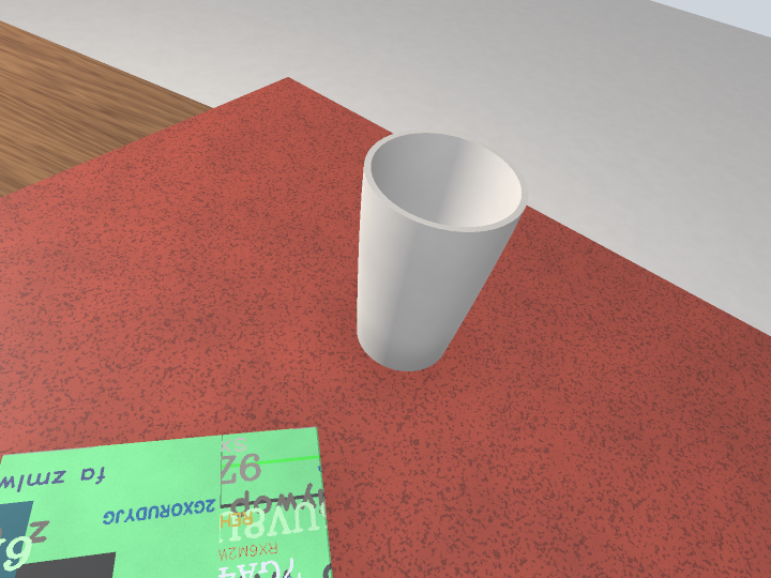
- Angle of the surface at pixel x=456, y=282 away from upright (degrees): 4
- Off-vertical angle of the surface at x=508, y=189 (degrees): 3
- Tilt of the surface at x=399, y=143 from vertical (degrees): 3
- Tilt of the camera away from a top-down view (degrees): 43
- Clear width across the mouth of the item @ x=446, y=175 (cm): 7.8
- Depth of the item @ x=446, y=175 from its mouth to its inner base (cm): 12.9
